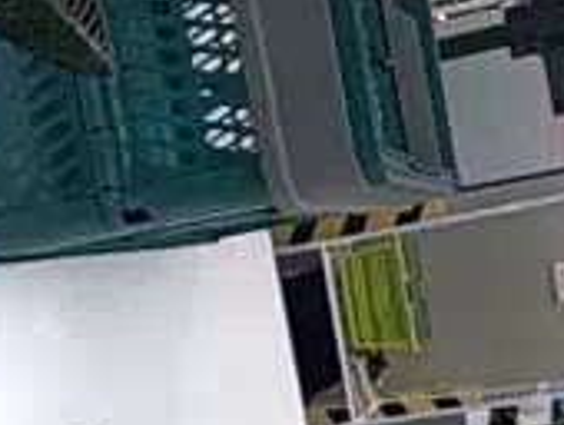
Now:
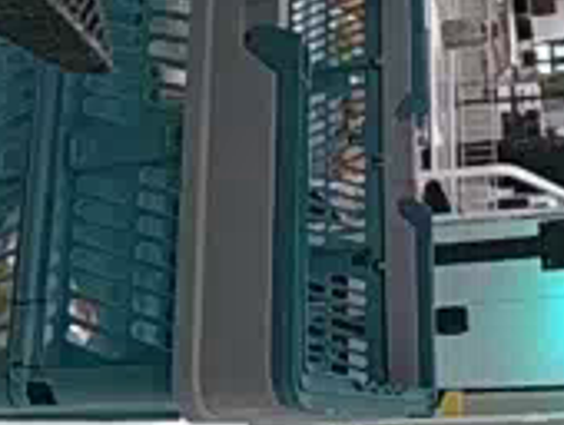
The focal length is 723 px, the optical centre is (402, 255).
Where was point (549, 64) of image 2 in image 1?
out of view
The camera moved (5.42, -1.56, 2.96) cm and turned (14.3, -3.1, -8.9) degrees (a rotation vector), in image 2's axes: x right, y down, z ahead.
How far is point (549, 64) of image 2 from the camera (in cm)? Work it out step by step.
In image 1: out of view, so can't triangulate
Depth by eye ≈ 873.6 cm
